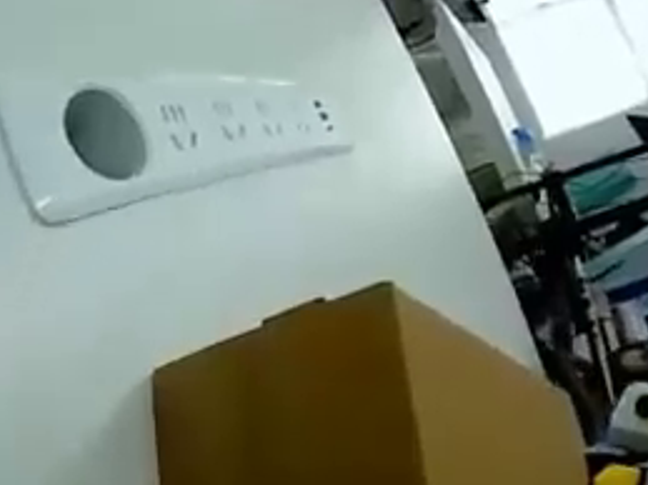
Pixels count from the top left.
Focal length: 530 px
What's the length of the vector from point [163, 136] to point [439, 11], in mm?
Around 2082 mm
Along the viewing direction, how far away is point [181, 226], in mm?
Around 233 mm
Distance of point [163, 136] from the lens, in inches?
Around 10 in
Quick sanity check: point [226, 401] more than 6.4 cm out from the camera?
Yep
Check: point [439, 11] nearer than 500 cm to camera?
Yep
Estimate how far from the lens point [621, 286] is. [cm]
Around 444 cm
